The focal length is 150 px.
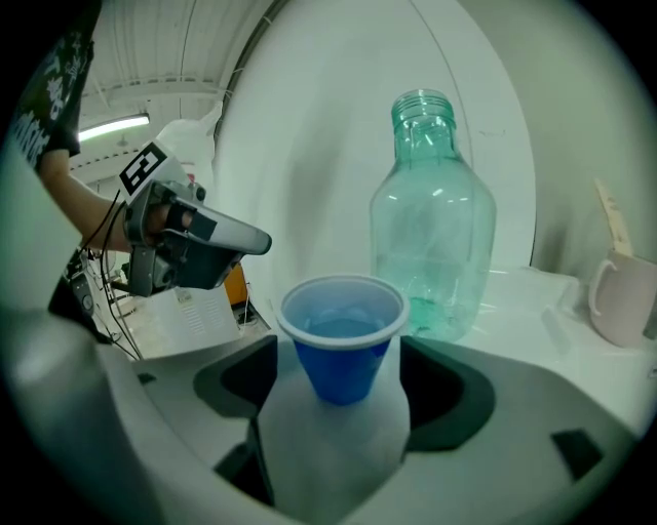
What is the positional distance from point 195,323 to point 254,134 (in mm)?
1005

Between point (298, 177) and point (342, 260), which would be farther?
point (298, 177)

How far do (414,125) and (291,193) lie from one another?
19.12 inches

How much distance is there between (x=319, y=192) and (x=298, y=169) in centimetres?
14.3

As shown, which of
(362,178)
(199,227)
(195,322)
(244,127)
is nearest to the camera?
(199,227)

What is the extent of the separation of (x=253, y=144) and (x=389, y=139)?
2.872 ft

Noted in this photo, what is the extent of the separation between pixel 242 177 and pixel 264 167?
45.0 cm

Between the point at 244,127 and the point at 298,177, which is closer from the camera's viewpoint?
the point at 298,177

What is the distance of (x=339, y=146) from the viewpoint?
0.330m

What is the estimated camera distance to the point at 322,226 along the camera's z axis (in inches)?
17.13

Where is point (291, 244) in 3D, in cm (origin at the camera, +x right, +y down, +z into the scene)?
(-15.5, -6.1, 59.2)

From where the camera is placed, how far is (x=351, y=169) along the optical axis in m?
0.323

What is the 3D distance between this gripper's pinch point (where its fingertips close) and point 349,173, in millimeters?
341

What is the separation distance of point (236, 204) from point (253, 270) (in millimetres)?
601

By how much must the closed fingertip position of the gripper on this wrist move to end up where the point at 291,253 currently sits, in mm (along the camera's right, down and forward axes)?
(-152, -78, 502)

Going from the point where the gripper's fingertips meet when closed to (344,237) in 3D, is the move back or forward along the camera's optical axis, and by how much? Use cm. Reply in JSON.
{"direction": "forward", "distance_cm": 27.8}

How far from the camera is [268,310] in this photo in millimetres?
1066

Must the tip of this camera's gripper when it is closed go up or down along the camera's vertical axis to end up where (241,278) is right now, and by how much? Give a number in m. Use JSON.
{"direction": "down", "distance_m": 0.143}

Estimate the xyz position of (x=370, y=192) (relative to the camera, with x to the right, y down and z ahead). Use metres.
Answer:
(0.082, -0.142, 0.305)

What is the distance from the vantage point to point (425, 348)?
0.192 ft

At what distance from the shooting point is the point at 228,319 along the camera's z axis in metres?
0.531

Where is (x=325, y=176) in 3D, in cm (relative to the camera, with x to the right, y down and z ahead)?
(-1.3, -22.3, 38.5)

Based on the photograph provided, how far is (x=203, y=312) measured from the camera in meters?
0.465

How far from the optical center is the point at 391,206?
25.2 centimetres

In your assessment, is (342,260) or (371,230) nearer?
(371,230)

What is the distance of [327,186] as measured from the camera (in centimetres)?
38.7

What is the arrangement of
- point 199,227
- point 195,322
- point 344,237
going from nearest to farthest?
point 199,227 < point 344,237 < point 195,322
